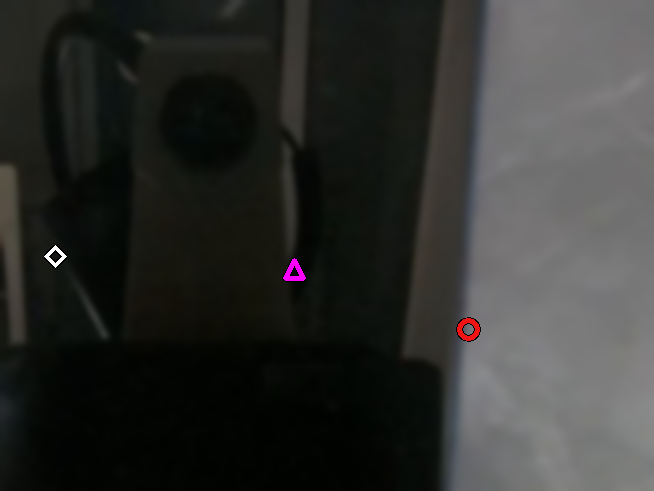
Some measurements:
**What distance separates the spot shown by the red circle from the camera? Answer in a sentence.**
From the look of it, the spot shown by the red circle is 9.5cm from the camera.

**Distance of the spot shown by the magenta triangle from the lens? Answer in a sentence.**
From the look of it, the spot shown by the magenta triangle is 8.5cm from the camera.

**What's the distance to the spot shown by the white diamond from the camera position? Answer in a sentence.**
The spot shown by the white diamond sits 7.8cm from the camera.

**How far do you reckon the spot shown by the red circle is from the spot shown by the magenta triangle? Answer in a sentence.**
The distance of the spot shown by the red circle from the spot shown by the magenta triangle is about 2.8cm.

